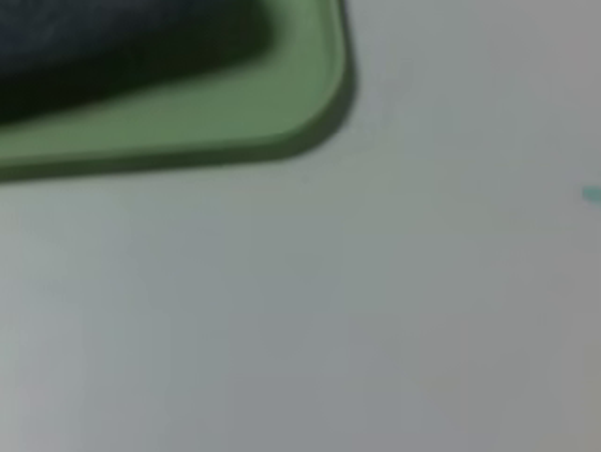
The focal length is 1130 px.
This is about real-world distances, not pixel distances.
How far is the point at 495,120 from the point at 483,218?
3.8 cm

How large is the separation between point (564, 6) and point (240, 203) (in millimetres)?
143

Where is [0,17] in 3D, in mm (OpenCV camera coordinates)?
(-94, -65, 350)

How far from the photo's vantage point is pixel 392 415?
36.1 centimetres

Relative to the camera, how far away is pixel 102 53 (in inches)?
15.51

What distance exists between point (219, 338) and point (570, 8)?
7.02 inches

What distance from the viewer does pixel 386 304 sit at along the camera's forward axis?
374 mm

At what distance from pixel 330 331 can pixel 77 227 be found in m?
0.090

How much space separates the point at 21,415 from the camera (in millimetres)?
352

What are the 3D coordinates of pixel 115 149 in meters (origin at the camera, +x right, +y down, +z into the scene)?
(-0.062, -0.026, 0.378)

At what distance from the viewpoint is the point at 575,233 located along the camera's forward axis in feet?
1.273

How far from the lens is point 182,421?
1.166 ft

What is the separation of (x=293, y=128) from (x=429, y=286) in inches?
2.71

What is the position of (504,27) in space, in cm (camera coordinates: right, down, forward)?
(7.4, -7.2, 41.6)

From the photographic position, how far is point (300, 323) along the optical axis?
0.369 meters

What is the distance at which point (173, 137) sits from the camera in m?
0.385

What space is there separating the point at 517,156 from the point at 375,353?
0.087m

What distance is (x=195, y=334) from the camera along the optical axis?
0.365 metres
